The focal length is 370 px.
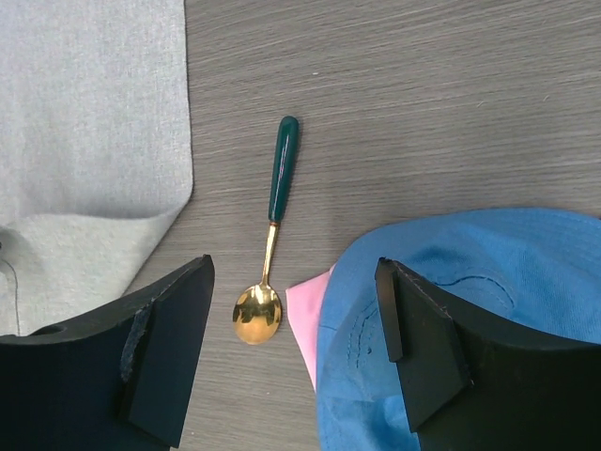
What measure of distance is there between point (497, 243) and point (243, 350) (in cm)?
22.8

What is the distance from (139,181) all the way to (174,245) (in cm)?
7.4

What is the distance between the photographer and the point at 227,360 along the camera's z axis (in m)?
0.325

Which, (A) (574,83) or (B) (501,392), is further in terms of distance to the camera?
(A) (574,83)

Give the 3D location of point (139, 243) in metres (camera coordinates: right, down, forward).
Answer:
(-0.155, 0.018, 0.350)

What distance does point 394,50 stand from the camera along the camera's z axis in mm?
272

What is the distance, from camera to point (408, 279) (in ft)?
0.384

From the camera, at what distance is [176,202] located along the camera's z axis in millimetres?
343

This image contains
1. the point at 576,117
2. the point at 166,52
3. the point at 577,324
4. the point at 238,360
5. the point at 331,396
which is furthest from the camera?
the point at 166,52

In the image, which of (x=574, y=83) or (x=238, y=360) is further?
(x=238, y=360)

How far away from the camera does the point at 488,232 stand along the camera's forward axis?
176 mm

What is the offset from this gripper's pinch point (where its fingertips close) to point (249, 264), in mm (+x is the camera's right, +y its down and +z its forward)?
(-42, 16, 167)

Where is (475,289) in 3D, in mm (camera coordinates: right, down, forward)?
(73, 27, 153)

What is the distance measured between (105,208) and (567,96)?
0.403 m

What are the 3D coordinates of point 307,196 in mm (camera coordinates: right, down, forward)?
(4, -23, 297)

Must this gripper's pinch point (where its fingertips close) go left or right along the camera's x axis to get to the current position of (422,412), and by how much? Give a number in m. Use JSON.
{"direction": "right", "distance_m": 0.036}

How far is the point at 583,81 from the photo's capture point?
9.10 inches

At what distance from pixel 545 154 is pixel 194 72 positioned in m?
0.290

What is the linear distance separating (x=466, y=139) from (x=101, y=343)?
254 mm

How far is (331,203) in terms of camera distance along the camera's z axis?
0.952 feet

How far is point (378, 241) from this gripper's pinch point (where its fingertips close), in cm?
11.8

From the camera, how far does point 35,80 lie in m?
0.408

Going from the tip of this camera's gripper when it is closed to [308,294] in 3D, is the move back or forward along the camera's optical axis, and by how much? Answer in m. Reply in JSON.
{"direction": "forward", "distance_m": 0.135}

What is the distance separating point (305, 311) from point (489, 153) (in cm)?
17.3

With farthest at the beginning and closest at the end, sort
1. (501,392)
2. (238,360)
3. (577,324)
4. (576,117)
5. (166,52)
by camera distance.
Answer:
(166,52) → (238,360) → (576,117) → (577,324) → (501,392)

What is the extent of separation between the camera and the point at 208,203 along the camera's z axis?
0.331m
